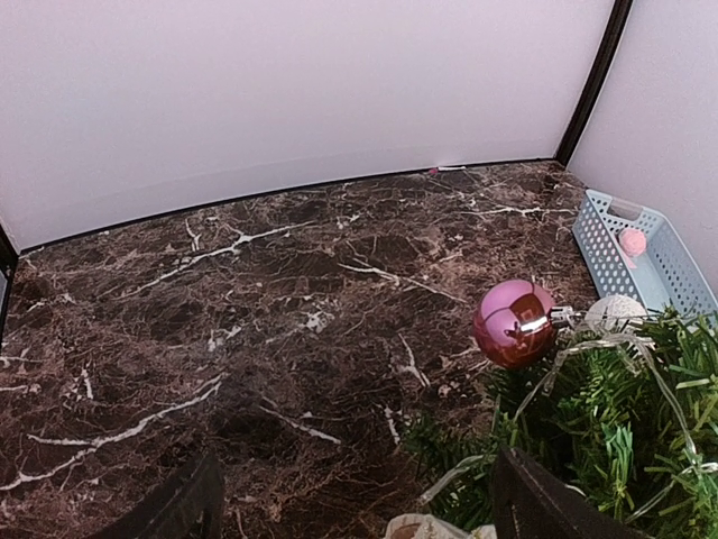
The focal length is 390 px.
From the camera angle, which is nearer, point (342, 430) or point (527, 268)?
point (342, 430)

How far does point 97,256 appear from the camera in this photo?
45.1cm

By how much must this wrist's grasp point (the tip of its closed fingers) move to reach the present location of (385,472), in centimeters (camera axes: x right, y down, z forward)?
(3.0, 12.9, 22.6)

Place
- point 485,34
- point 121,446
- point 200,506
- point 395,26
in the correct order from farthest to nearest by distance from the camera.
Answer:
point 485,34
point 395,26
point 121,446
point 200,506

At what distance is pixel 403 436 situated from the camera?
0.35 metres

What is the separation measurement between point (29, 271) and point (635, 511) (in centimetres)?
64.7

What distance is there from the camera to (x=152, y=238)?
0.48 m

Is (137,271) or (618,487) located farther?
(137,271)

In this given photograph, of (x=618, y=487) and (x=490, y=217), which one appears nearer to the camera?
(x=618, y=487)

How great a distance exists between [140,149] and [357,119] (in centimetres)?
33.3

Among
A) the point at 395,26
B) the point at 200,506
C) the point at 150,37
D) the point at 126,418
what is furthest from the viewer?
the point at 395,26

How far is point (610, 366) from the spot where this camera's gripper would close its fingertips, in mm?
114

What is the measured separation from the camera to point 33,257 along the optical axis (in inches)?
17.01

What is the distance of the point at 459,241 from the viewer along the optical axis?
553 millimetres

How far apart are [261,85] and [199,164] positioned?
14.7 centimetres

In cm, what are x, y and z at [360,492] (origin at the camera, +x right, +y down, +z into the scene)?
(1.0, 19.6, 30.3)

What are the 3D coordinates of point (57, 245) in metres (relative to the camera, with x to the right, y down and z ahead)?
(-0.430, -0.038, 0.454)

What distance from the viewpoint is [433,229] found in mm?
564

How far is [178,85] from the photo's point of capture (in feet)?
1.41

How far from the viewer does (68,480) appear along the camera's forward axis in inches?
10.17

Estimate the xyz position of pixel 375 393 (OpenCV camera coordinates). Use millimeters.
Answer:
(26, 123, 374)

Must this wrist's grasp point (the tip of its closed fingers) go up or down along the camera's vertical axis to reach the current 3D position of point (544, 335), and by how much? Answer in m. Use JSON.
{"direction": "up", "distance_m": 0.022}

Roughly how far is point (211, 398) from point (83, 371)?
0.504 feet

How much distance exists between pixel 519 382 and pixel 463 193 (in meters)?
0.51

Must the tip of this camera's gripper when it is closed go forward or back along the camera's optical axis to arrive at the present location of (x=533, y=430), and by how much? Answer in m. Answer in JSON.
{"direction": "forward", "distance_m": 0.062}

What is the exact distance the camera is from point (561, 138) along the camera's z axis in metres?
0.83

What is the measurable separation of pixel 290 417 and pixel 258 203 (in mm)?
331
